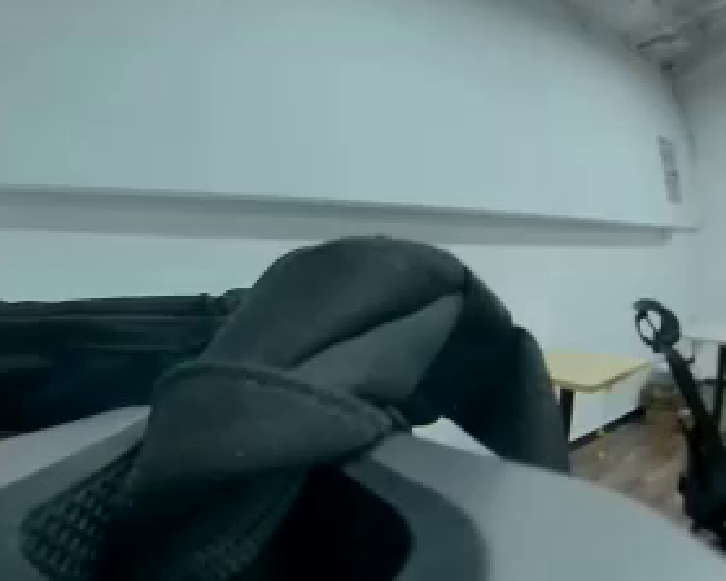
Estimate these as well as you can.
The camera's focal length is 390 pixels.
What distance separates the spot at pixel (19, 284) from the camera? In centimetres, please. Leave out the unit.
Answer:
99.0
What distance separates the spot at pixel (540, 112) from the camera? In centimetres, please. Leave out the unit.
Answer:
215.3
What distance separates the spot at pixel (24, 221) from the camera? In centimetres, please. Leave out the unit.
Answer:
98.4
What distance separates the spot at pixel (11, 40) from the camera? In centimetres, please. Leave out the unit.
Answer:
81.3
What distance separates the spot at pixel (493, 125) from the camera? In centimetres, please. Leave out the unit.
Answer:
193.9
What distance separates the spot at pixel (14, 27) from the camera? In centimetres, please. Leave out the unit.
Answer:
81.0
